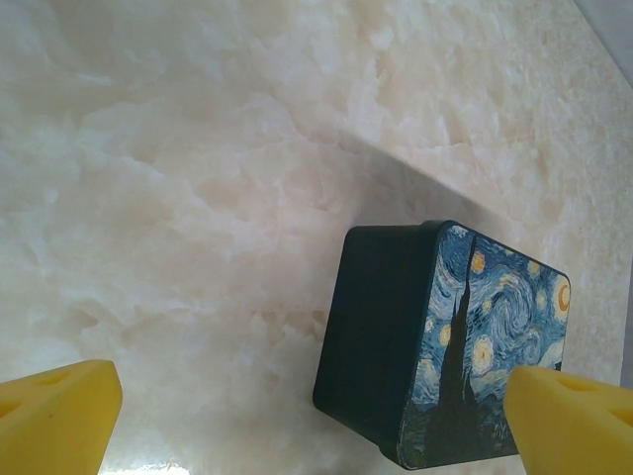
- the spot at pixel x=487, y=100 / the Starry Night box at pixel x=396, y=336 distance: 26.8 centimeters
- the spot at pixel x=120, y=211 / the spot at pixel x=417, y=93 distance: 23.4 centimeters
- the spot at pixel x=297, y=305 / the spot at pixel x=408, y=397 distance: 8.4 centimeters
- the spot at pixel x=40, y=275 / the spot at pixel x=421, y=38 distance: 30.3 centimeters
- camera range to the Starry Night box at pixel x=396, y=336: 20.5 centimeters
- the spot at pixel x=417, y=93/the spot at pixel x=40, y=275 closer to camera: The spot at pixel x=40, y=275
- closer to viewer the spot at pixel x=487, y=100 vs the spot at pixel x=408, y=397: The spot at pixel x=408, y=397
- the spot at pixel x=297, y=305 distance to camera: 24.0 centimeters
